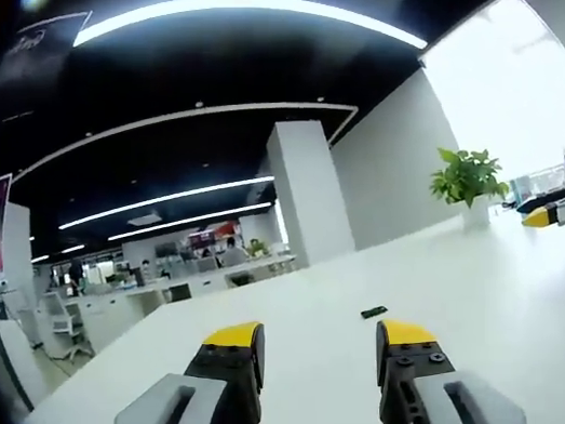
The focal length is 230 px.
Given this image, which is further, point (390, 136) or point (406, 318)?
point (390, 136)

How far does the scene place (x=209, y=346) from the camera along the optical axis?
3.19 inches

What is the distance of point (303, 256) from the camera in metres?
2.798

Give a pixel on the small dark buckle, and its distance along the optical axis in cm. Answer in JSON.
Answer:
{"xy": [374, 313], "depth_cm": 31.0}

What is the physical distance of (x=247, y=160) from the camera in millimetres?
3852

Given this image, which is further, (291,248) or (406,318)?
(291,248)

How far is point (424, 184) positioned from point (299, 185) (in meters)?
1.484

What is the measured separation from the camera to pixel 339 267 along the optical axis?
2.840ft

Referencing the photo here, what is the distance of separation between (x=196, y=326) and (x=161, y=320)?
0.213 metres

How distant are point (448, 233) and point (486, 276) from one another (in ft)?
2.223

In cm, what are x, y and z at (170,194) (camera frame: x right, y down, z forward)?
(-223.5, -35.7, 413.2)

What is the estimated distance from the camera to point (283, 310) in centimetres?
48.2

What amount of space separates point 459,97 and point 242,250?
13.467ft

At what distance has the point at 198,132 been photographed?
8.865 feet

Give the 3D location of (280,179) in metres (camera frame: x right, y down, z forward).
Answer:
(-0.033, -0.443, 3.072)

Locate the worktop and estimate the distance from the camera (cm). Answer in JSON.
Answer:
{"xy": [498, 303], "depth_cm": 16.8}

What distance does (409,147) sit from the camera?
7.493ft

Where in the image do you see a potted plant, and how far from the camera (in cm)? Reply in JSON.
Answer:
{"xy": [468, 179], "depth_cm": 65.4}

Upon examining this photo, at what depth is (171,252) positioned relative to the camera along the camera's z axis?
4518 mm

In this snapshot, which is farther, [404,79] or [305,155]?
[305,155]
